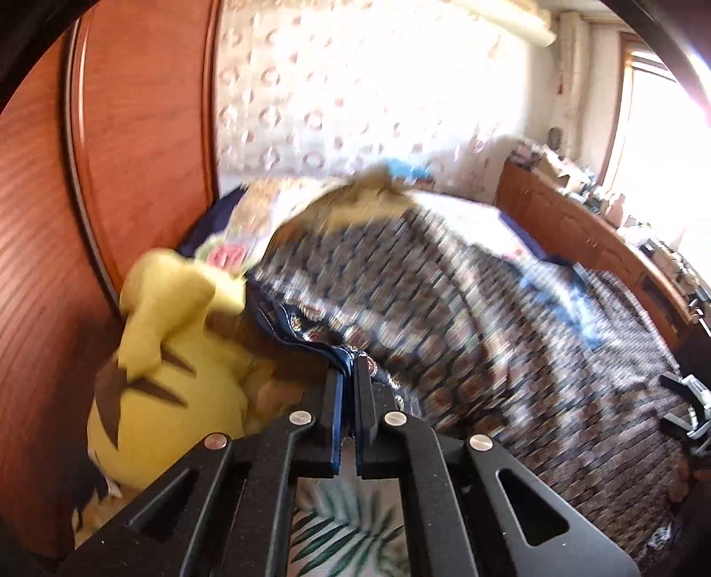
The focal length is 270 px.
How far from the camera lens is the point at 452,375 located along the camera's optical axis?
0.504 ft

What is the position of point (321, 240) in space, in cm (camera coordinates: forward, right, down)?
(21.2, -2.1, -4.5)

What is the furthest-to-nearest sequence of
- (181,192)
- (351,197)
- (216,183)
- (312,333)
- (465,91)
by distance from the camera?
1. (465,91)
2. (216,183)
3. (181,192)
4. (351,197)
5. (312,333)

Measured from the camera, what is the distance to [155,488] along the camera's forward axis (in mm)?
42

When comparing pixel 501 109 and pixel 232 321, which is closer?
pixel 232 321

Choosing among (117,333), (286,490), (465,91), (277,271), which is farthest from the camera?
(465,91)

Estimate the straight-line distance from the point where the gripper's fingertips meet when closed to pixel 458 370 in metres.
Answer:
0.073

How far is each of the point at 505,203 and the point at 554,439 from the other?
229.4 cm

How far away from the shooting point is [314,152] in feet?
5.852

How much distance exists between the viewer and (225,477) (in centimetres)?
5.3

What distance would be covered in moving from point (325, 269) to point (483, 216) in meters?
1.359

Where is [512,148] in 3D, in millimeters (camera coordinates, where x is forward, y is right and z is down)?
(1721, 1358, -1237)

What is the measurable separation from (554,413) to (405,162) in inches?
80.74

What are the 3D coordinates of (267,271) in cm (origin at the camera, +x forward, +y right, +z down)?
(18.0, -5.4, -1.8)

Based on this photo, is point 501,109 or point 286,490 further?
point 501,109

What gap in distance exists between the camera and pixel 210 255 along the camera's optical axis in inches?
24.33

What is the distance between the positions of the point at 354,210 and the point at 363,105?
1.814 meters

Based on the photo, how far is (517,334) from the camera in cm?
22.8

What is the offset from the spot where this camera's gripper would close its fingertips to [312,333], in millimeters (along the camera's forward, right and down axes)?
(18, -19, -15)

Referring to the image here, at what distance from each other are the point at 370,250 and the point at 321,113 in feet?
6.134

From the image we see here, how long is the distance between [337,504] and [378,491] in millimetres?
26

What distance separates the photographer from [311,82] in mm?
1424

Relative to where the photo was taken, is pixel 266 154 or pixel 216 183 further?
pixel 266 154

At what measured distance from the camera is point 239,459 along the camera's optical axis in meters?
0.061

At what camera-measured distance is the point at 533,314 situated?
0.827 feet

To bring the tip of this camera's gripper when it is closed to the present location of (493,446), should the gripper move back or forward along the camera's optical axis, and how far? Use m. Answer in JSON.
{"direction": "back", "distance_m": 0.071}

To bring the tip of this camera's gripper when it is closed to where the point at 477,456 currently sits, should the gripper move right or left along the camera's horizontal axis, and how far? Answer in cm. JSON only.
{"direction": "right", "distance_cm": 3.4}
